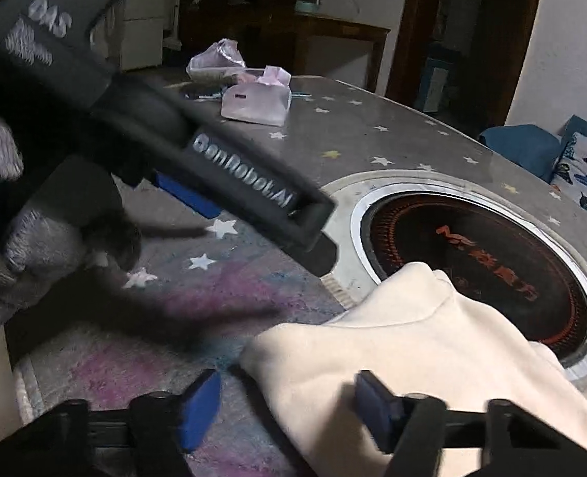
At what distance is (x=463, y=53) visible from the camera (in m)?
3.36

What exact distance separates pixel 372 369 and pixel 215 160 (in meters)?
0.12

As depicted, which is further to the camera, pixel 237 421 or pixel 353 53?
pixel 353 53

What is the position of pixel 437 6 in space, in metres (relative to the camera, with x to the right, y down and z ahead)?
(1.003, -1.660, 2.221)

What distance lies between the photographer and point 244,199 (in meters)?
0.11

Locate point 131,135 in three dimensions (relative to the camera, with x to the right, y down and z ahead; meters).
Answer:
(-0.046, -0.030, 0.100)

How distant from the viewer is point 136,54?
11.726 ft

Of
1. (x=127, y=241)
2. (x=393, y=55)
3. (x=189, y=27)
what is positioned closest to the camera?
(x=127, y=241)

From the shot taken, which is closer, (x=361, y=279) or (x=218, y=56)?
(x=361, y=279)

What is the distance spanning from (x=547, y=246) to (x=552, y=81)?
1.90 meters

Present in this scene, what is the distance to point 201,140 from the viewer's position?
106 millimetres

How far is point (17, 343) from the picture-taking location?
0.573 ft

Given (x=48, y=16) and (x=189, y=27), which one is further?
(x=189, y=27)

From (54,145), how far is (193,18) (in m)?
4.44

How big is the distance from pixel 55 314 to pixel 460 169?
47.9 centimetres

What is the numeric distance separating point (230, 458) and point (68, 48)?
0.550ft

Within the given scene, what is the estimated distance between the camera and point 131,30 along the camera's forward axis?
11.049 feet

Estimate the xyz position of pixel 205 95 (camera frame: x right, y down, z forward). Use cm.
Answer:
(-14.0, -23.5, 58.3)

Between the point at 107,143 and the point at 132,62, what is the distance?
429.5 centimetres

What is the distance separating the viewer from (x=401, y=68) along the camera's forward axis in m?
2.35

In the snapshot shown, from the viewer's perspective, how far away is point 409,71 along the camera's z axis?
7.886 feet

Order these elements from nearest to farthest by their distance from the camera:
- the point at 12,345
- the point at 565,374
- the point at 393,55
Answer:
the point at 12,345 → the point at 565,374 → the point at 393,55

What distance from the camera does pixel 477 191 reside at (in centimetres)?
42.8
